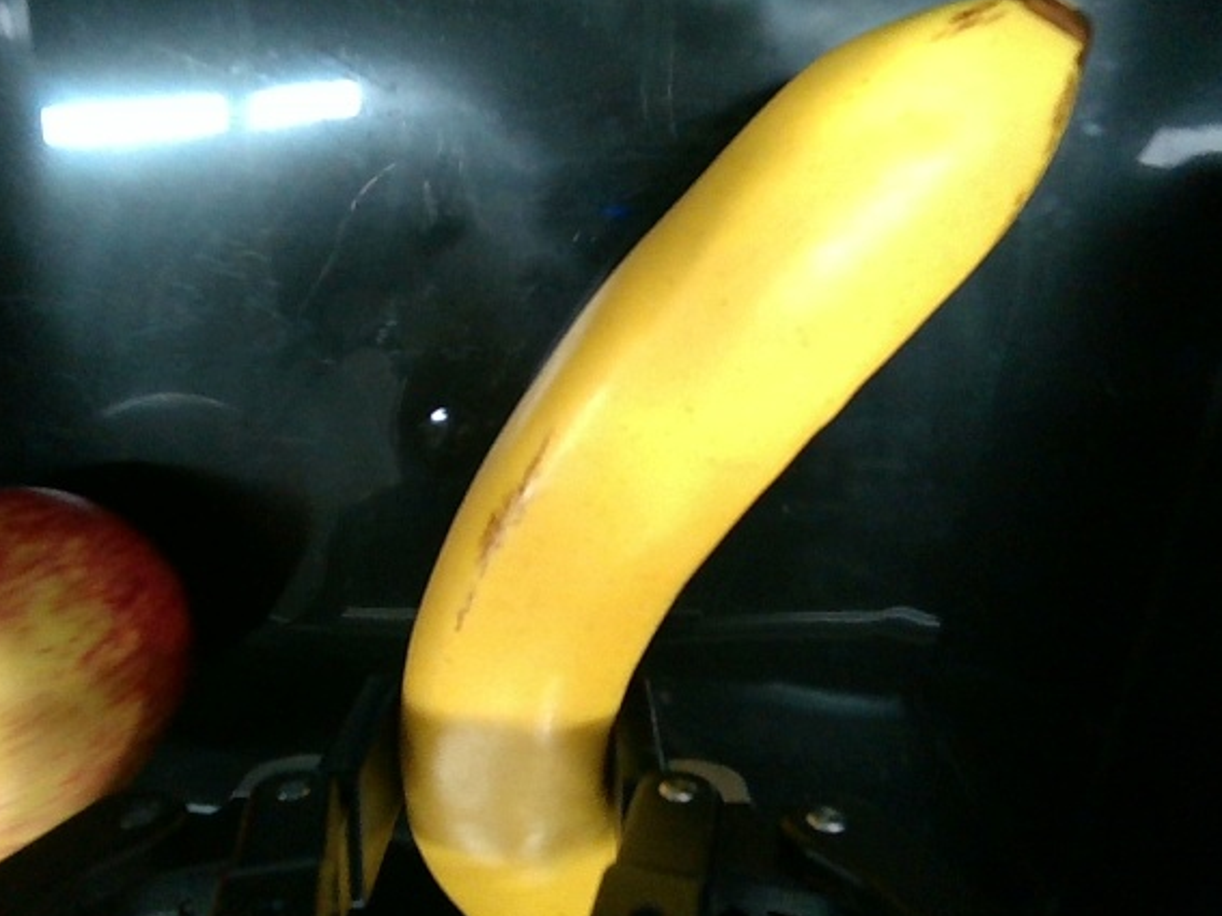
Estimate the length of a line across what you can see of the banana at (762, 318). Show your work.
Real size ~ 15.2 cm
Edge pixels: (431, 869), (951, 5)
Apparent size = sqrt((951 - 431)**2 + (869 - 5)**2) = 1008 px
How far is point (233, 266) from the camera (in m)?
0.170
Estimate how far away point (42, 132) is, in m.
0.165
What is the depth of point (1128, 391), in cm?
15.8
